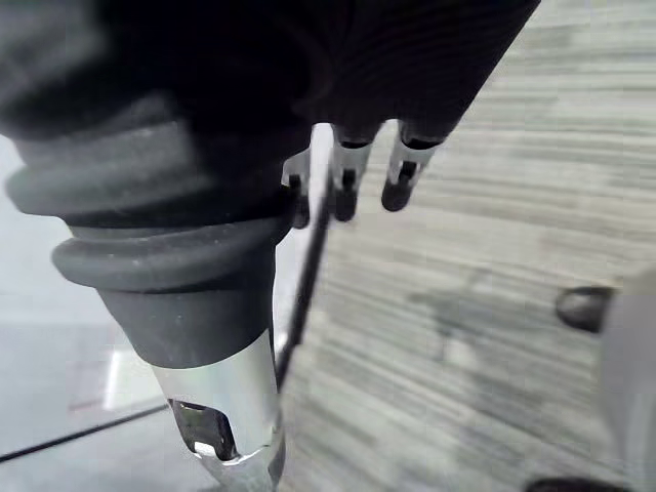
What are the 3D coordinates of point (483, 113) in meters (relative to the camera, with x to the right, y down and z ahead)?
(0.301, -0.267, 0.578)

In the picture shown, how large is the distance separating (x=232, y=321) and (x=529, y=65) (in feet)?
2.307

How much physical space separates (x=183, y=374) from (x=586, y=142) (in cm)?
65.6

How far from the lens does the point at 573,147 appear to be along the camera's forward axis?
1.651 ft

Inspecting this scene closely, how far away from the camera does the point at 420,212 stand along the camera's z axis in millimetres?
631

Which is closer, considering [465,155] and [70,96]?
[70,96]

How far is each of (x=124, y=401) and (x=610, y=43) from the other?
0.903 meters

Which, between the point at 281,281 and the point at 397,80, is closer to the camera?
the point at 397,80

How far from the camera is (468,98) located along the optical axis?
0.258 feet

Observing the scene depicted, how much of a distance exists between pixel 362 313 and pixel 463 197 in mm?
311

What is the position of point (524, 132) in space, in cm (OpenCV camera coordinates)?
(35.3, -21.6, 54.1)

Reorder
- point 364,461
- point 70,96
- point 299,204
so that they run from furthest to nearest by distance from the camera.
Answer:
point 364,461 > point 299,204 > point 70,96

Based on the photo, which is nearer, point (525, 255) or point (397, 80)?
point (397, 80)

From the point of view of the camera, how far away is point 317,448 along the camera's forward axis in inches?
28.49

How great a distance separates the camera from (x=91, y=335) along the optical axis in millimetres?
367

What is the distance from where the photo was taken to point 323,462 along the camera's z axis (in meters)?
0.712

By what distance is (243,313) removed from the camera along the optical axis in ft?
0.221

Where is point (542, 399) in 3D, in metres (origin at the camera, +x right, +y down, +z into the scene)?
(0.357, 0.228, 0.501)

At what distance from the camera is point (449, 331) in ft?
1.921

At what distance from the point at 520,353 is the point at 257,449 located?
0.571 m

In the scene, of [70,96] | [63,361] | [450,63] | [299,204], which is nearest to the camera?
[70,96]

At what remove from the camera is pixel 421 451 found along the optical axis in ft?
1.953

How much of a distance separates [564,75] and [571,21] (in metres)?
0.094
